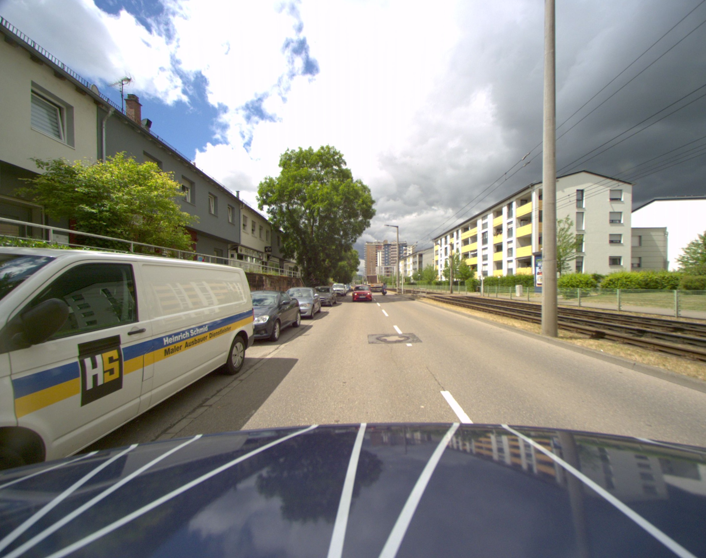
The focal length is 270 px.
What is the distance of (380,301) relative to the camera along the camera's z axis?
25372 mm

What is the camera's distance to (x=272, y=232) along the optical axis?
1152 inches

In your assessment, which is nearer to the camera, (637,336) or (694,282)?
(637,336)

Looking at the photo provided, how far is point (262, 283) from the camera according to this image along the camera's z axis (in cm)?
1333

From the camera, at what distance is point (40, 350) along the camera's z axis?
187cm

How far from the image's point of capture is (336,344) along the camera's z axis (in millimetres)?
7787

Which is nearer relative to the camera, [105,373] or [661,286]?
[105,373]

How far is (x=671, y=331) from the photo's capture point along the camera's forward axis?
940 cm

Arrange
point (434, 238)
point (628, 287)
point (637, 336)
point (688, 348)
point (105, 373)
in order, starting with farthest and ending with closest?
point (434, 238), point (628, 287), point (637, 336), point (688, 348), point (105, 373)

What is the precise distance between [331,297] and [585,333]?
14.1m

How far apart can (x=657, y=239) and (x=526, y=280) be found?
2074 centimetres

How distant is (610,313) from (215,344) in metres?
18.0

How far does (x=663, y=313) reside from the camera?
41.4 ft

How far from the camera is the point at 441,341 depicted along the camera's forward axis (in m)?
7.68

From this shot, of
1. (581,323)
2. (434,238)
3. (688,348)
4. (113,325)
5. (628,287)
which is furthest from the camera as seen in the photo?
(434,238)

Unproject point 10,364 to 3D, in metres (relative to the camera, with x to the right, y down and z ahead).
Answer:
(-2.11, 0.53, 1.77)

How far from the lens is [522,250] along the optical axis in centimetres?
3569

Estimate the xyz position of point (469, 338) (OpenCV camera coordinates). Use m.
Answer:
(3.44, 1.76, 7.87)

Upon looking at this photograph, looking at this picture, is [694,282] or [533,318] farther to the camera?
[694,282]

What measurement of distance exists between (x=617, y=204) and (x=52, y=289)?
47.0 meters

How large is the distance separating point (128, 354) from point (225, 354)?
6.11 ft

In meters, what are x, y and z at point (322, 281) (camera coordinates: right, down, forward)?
(-3.07, 0.25, 27.79)

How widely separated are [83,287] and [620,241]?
46.9 m
